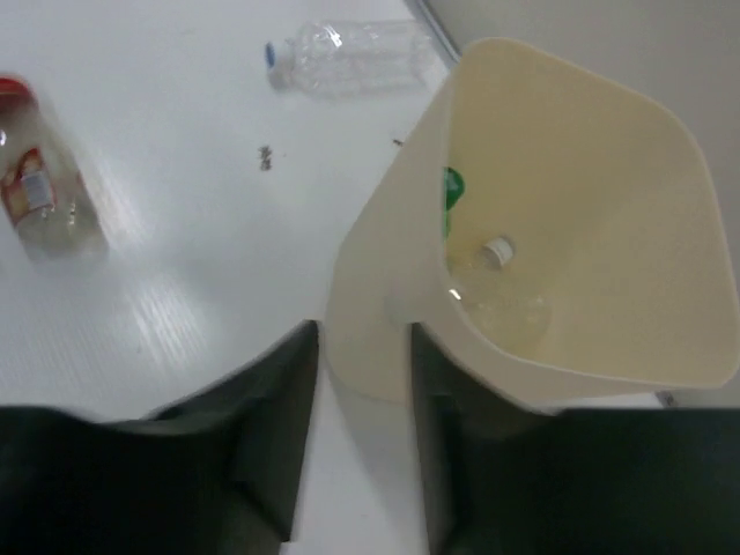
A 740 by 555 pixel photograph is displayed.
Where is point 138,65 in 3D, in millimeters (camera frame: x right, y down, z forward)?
(-252, -217, 467)

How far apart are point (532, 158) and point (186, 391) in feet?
1.130

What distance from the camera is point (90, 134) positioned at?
1.396 feet

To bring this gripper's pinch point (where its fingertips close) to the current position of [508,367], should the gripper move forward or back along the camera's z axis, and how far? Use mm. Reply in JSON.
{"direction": "forward", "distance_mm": 58}

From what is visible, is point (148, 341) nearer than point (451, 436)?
No

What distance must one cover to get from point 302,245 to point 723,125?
439 millimetres

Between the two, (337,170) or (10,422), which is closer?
(10,422)

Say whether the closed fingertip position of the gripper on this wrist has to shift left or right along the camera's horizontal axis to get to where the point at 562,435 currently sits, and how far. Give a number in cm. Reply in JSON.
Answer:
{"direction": "right", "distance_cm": 2.2}

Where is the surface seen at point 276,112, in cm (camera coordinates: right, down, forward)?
(-11.7, -18.3, 51.1)

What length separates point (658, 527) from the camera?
1.12 inches

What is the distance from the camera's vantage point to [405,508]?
419 mm

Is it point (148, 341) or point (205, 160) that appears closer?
point (148, 341)

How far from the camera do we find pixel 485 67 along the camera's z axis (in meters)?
0.279

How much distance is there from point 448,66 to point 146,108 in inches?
16.04

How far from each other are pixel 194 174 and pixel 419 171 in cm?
28.9

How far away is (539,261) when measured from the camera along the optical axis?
44.5 cm

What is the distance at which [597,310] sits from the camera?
36.9 centimetres

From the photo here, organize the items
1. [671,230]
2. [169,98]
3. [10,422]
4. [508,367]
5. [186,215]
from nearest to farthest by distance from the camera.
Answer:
[10,422] → [508,367] → [671,230] → [186,215] → [169,98]

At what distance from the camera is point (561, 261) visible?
419 millimetres

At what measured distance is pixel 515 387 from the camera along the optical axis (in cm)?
23.9

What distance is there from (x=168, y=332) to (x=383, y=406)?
0.210 metres

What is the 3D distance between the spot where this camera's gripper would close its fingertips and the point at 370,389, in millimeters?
264

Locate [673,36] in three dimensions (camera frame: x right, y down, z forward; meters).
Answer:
(0.295, -0.239, 0.451)

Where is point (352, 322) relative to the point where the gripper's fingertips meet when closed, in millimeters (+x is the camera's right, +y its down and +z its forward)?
(-16, 18, 202)

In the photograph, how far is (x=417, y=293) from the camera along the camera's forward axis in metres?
0.228

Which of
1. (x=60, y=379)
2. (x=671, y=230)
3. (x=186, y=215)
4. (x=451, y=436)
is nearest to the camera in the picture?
(x=451, y=436)

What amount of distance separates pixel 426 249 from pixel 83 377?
1.019 feet
